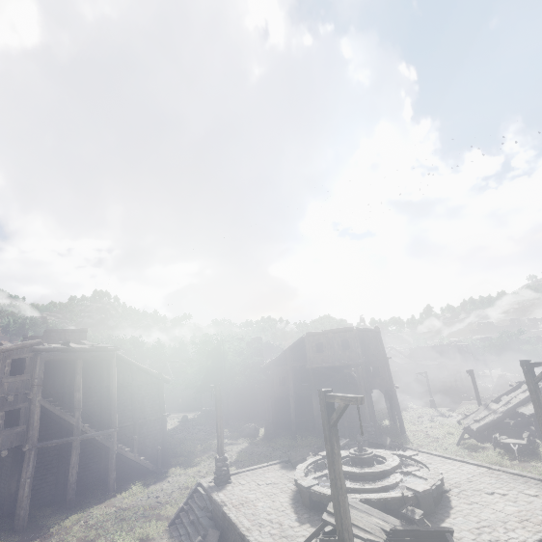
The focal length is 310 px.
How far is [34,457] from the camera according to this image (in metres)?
16.7

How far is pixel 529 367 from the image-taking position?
41.2ft

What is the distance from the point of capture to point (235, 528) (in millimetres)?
10910

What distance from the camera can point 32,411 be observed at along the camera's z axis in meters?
17.4

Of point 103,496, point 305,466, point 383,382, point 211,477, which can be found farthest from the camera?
point 383,382

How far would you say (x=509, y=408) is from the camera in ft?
78.0

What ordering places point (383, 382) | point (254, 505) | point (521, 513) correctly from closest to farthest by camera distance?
point (521, 513) < point (254, 505) < point (383, 382)

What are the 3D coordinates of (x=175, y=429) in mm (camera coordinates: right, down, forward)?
(-10846, 18103, 33950)

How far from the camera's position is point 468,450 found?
71.0 feet

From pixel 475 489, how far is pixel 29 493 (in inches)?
869

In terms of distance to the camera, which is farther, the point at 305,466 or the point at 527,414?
the point at 527,414

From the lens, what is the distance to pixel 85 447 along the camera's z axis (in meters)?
20.6

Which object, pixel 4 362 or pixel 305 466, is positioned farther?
pixel 4 362

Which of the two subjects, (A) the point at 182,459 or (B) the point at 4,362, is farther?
(A) the point at 182,459

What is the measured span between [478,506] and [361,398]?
28.5 ft

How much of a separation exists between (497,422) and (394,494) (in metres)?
18.5

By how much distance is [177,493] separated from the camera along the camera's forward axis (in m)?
18.4

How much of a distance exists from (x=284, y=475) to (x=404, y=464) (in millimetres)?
5872

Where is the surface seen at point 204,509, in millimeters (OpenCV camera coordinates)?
(-3047, 11057, 13760)

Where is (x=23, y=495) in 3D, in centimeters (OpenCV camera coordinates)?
(-1336, 1220, 1593)

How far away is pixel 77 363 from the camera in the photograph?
1992cm

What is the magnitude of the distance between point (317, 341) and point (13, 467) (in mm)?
23070

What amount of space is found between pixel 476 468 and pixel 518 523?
517cm
